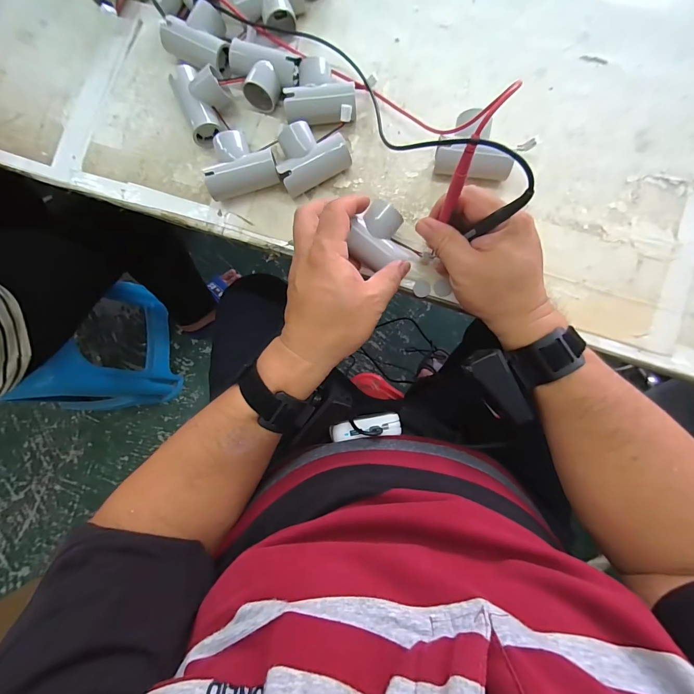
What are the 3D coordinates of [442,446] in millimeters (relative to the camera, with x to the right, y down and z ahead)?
(92, 95, 329)

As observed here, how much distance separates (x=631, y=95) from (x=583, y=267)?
19.0 centimetres

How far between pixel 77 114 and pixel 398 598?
584mm

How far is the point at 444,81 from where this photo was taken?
374mm

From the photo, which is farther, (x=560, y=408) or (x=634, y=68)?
(x=634, y=68)

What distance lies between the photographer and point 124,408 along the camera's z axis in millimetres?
1154

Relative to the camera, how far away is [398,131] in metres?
0.37

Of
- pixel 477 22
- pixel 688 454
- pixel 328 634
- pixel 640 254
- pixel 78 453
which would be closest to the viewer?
pixel 328 634

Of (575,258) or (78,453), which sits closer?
(575,258)

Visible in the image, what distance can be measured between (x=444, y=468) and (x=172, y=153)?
1.451 ft

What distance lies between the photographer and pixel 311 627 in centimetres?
16.8

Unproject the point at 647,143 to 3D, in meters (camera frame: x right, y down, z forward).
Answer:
(0.305, -0.207, 0.347)

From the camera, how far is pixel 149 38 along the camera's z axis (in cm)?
40.8

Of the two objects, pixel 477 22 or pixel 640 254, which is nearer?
pixel 640 254

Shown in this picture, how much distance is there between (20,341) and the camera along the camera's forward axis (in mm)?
602

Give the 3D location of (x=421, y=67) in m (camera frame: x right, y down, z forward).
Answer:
(0.082, -0.308, 0.377)

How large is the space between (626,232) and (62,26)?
689 millimetres

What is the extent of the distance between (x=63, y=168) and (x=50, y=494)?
1.25 metres

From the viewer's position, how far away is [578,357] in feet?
0.90

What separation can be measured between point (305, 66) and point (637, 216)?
371 millimetres

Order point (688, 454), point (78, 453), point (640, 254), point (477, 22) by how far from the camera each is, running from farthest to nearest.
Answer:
1. point (78, 453)
2. point (477, 22)
3. point (640, 254)
4. point (688, 454)

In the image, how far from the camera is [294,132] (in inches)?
13.43

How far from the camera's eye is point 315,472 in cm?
29.2
